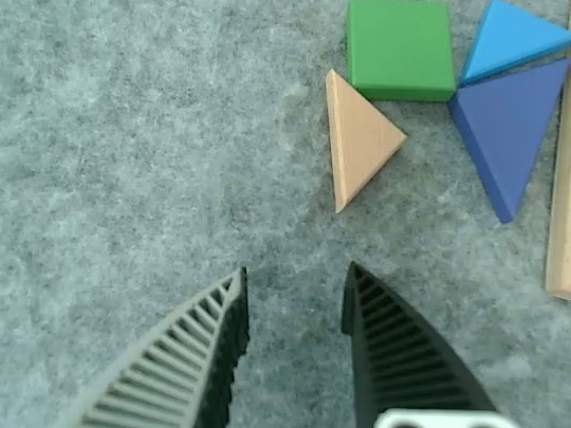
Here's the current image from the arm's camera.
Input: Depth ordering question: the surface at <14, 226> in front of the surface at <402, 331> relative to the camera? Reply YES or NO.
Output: NO
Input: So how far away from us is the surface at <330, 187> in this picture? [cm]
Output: About 15.8 centimetres
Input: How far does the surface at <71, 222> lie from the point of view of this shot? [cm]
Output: About 14.9 centimetres
